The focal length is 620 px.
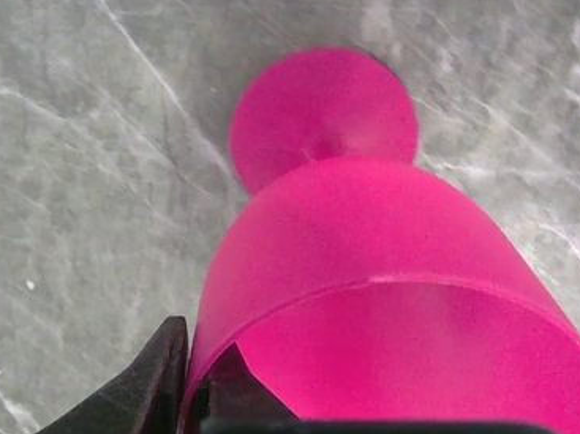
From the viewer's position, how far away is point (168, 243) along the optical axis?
0.294 m

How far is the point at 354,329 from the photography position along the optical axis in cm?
16.9

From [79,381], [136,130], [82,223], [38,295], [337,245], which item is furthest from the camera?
[79,381]

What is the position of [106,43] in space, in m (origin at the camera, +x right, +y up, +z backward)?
(-0.075, 0.071, -0.253)

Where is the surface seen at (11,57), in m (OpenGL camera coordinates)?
(-0.120, 0.069, -0.260)

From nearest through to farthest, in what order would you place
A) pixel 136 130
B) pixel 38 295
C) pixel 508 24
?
pixel 508 24 → pixel 136 130 → pixel 38 295

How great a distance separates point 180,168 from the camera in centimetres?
27.5

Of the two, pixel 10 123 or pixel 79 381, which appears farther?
pixel 79 381

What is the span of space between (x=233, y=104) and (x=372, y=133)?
2.27 inches

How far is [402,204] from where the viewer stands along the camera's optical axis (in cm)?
12.3

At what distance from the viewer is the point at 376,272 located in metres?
0.099

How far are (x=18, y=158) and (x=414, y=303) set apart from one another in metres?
0.204

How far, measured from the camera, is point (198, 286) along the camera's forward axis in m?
0.304

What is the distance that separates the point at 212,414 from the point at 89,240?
230 mm

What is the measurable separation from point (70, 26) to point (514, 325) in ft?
0.672

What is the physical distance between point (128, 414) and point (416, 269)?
4.9 cm

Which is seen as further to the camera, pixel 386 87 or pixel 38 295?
pixel 38 295

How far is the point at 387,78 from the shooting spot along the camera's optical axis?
0.808ft

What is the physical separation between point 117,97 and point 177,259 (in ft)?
0.270

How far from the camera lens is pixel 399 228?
113 millimetres

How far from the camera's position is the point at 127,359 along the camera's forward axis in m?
0.332

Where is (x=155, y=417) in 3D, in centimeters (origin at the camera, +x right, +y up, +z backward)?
(-1.9, -2.9, -8.6)

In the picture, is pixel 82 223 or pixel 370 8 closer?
pixel 370 8
